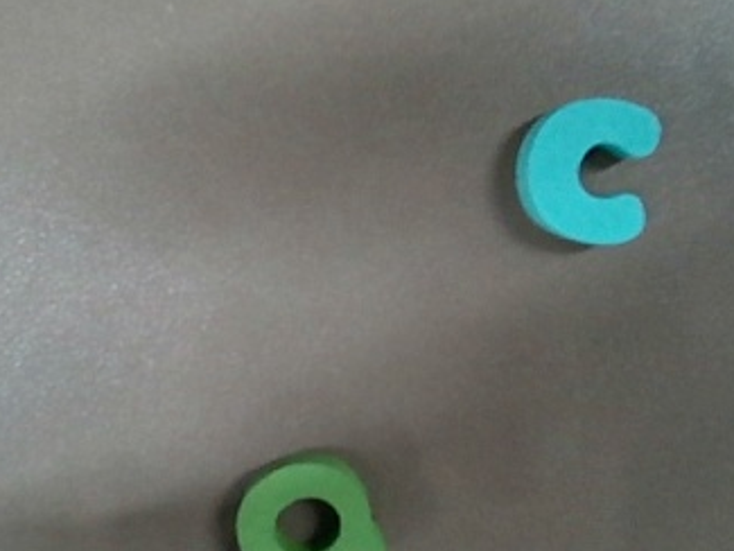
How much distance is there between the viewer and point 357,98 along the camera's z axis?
0.507ft

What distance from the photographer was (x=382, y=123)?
0.509 ft

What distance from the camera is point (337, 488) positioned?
0.152 metres

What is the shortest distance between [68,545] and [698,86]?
0.141 metres

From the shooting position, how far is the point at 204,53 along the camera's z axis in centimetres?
15.2

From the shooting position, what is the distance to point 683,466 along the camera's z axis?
163 mm

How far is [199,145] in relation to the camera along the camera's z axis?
0.153 m

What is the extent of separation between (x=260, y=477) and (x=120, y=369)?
3.2 centimetres

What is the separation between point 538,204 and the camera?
15.0 cm

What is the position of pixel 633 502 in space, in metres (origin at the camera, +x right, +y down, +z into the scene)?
(0.049, 0.042, 0.163)

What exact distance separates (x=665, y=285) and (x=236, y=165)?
80 millimetres

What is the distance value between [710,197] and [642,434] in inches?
1.75

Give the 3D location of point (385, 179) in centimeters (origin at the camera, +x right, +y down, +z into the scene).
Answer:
(0.3, -1.7, 15.6)

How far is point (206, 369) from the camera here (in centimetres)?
15.7

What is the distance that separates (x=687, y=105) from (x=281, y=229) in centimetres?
7.5

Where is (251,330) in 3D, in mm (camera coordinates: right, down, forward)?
(-21, 10, 156)

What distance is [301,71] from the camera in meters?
0.154

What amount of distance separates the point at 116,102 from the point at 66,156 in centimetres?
1.3
